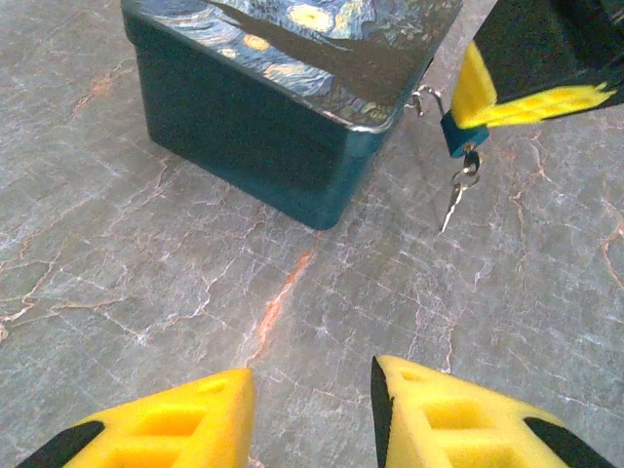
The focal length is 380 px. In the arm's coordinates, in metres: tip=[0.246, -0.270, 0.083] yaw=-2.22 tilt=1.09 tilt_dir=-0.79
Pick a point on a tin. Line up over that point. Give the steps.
Tin: pixel (264, 108)
Going straight down, the gripper lands at: (269, 426)
Error right in the picture ≈ -0.017 m
Error up in the picture ≈ 0.114 m
Picture right, in the arm's axes = (cos(yaw), sin(yaw)) = (cos(-2.22), sin(-2.22)) = (-0.605, -0.797)
Picture up, in the arm's axes = (-sin(yaw), cos(yaw)) = (0.797, -0.605)
Move = error right · picture right + error up · picture up = -0.017 · (-0.605, -0.797) + 0.114 · (0.797, -0.605) = (0.101, -0.055) m
Goal = tip + move = (0.246, -0.270) + (0.101, -0.055) = (0.347, -0.325) m
Distance to move = √(0.101² + (-0.055)²) = 0.115 m
Already lined up (within 0.02 m)? 0.115 ≥ 0.02, so no
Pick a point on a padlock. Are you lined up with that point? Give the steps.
Padlock: pixel (453, 135)
Going straight down, the gripper lands at: (269, 426)
Error right in the picture ≈ 0.088 m
Error up in the picture ≈ 0.142 m
Picture right, in the arm's axes = (cos(yaw), sin(yaw)) = (cos(-2.22), sin(-2.22)) = (-0.605, -0.797)
Picture up, in the arm's axes = (-sin(yaw), cos(yaw)) = (0.797, -0.605)
Move = error right · picture right + error up · picture up = 0.088 · (-0.605, -0.797) + 0.142 · (0.797, -0.605) = (0.060, -0.156) m
Goal = tip + move = (0.246, -0.270) + (0.060, -0.156) = (0.306, -0.426) m
Distance to move = √(0.060² + (-0.156)²) = 0.167 m
Lined up (within 0.02 m)? 0.167 ≥ 0.02, so no
